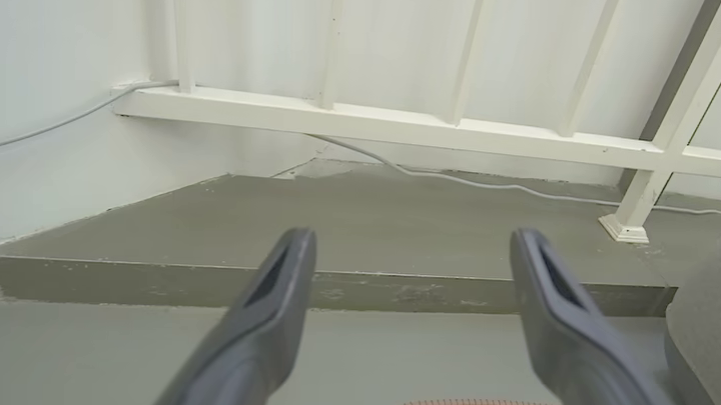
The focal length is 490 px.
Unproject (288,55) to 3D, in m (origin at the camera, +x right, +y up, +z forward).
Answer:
(-0.120, 0.249, 0.840)

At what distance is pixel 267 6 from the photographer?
759 mm

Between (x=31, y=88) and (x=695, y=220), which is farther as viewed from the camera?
(x=695, y=220)

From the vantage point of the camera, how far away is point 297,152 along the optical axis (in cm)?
97.0

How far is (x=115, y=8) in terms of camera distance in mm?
599

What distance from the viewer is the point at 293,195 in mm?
840

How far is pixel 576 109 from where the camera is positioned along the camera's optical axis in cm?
72.5

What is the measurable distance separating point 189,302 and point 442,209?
43.7cm

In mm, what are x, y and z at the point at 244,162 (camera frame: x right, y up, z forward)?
(-204, 72, 888)

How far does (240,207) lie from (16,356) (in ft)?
1.13

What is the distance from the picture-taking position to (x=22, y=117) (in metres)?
0.57

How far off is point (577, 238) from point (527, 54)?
0.37 meters

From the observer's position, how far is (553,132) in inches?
29.93

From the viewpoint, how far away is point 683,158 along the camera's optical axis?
2.576ft

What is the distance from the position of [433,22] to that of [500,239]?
41.1 cm

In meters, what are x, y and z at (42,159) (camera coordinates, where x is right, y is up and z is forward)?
(-0.386, 0.052, 0.614)

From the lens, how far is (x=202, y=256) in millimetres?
671

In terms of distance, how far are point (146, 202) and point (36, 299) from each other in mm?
192

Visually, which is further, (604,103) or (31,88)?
(604,103)

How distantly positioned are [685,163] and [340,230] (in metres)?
0.59

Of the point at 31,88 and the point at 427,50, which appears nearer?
the point at 31,88
